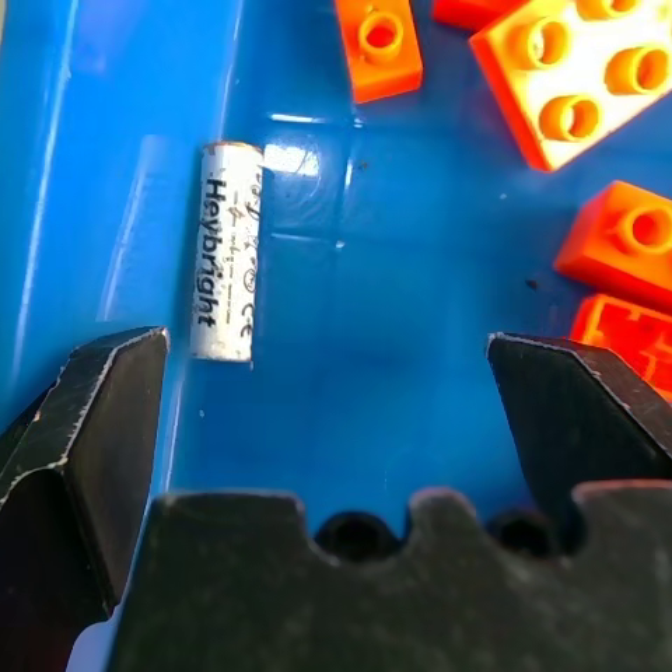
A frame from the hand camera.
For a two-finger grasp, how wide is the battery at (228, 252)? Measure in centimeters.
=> 1.4 centimeters.
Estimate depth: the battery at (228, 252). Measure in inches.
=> 5.0 inches.
